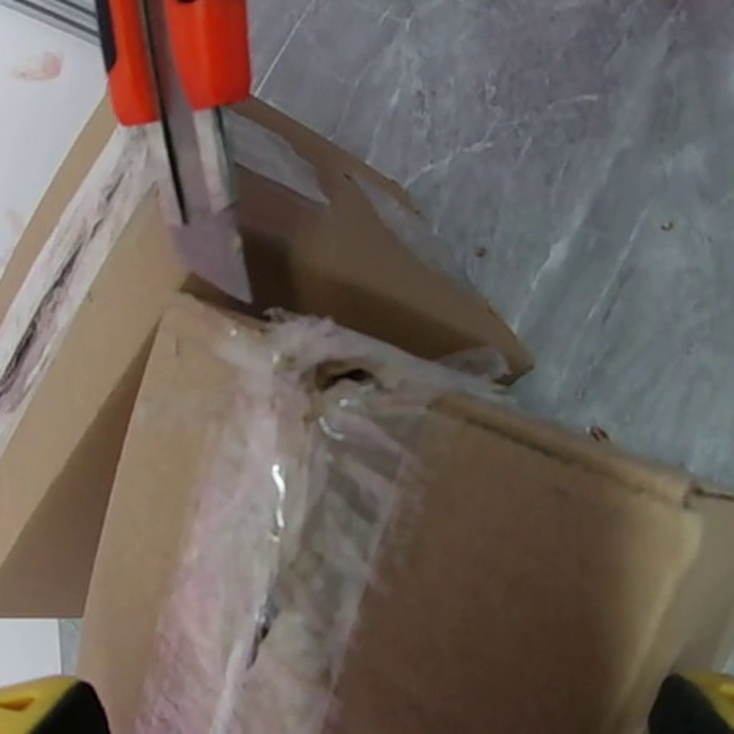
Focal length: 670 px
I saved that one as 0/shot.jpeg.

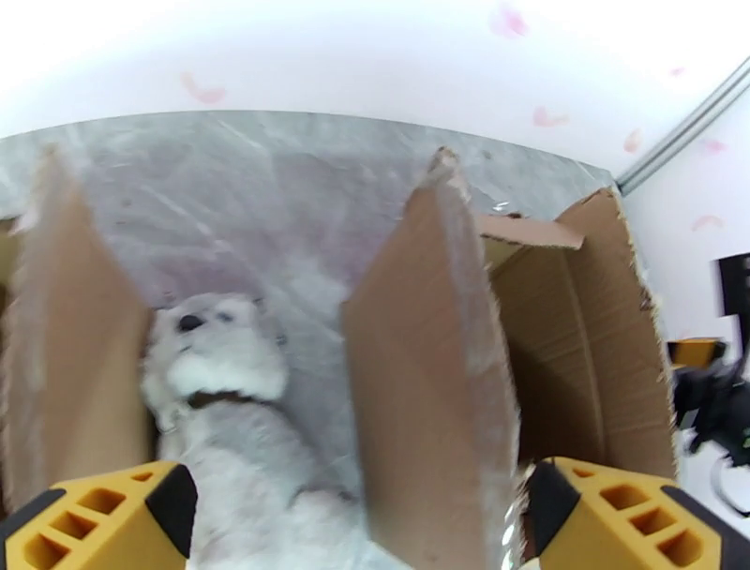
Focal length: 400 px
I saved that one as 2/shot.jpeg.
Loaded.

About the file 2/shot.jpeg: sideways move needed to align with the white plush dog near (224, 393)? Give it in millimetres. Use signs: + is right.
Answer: -94
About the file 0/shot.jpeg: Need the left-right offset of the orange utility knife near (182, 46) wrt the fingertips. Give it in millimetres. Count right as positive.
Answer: -36
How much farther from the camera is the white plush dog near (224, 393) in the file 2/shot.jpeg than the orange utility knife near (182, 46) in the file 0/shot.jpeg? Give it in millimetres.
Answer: 145
